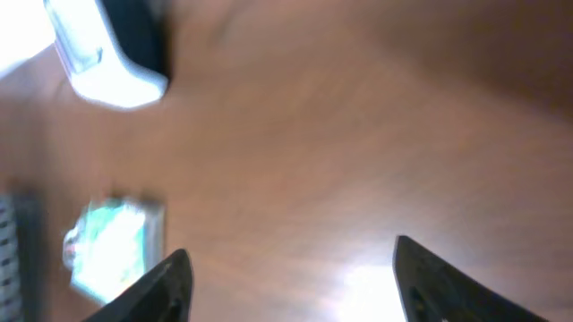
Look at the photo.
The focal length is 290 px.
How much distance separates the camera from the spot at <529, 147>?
15.2 cm.
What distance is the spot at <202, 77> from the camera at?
28.9 cm.
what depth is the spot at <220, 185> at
28.1 cm.
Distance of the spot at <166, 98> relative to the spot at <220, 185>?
12.3 cm.
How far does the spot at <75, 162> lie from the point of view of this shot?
46.7 cm.
